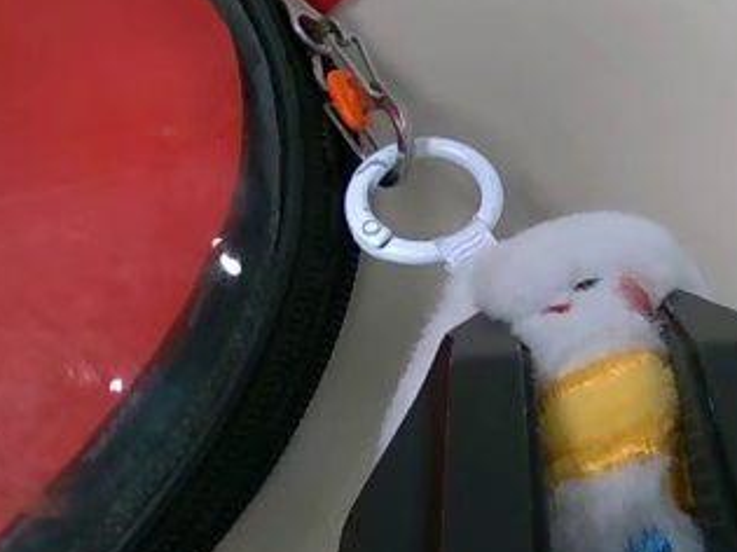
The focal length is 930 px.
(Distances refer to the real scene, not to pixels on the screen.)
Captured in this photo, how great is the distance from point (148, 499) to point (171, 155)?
0.056m

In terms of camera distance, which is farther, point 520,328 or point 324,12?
point 324,12

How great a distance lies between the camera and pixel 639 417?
0.073 metres

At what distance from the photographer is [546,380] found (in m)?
0.078

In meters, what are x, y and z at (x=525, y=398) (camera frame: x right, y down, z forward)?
(0.013, 0.010, 0.073)

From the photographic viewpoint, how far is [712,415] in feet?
0.221

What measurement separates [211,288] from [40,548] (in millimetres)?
45

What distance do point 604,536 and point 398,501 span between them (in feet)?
0.052

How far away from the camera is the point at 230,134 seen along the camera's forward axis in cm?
15.9

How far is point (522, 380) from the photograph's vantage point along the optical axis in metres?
0.074

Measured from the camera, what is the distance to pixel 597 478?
0.234ft

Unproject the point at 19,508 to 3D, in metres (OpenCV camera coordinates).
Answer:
(-0.050, 0.034, 0.144)

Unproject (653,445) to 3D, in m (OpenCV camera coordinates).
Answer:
(0.023, 0.014, 0.072)

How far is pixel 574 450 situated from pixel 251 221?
9.1cm

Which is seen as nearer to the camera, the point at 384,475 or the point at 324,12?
the point at 384,475

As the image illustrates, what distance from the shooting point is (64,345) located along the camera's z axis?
15.2cm

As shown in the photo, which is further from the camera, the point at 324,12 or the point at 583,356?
the point at 324,12

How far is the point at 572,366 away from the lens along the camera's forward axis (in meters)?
0.078

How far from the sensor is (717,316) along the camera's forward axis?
0.080 meters
